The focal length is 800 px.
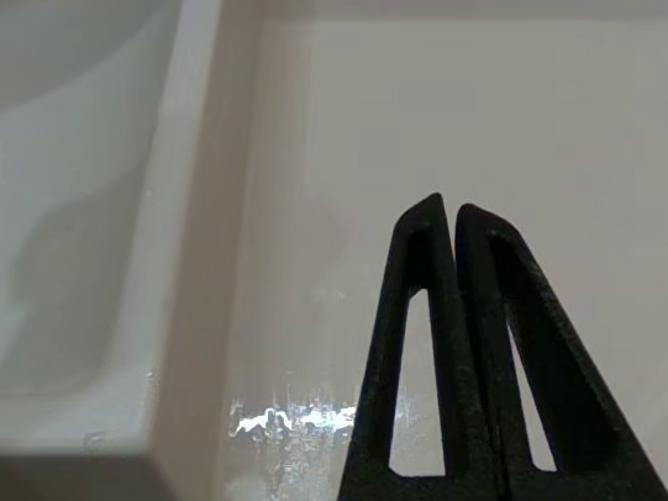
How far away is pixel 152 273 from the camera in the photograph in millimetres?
236

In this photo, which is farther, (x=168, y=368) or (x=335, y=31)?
(x=335, y=31)

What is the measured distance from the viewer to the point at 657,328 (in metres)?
0.261

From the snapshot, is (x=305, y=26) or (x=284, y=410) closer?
(x=284, y=410)

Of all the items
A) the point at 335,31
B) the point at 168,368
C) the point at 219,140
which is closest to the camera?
the point at 168,368

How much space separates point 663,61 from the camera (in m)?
0.334

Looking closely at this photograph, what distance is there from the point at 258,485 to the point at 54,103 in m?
0.232

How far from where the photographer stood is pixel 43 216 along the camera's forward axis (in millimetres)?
348

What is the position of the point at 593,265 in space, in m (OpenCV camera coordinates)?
(0.093, 0.006, 0.278)

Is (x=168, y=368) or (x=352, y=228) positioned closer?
(x=168, y=368)

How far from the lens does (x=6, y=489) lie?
0.217 m

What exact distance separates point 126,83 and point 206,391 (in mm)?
176

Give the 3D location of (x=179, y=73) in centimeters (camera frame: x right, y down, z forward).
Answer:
(-5.3, -6.1, 28.2)

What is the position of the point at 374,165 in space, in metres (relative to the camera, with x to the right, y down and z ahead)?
(0.016, -0.033, 0.312)

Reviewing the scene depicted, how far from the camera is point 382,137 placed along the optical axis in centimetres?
32.0

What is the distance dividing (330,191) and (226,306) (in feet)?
0.207

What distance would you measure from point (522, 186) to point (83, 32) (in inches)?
9.44

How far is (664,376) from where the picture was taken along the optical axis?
0.251 m

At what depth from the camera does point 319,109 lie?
0.331 meters

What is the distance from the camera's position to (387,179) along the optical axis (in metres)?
0.307

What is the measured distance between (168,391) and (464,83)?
0.187m

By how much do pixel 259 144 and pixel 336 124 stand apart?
0.106ft

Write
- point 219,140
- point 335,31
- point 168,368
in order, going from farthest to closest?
point 335,31 → point 219,140 → point 168,368
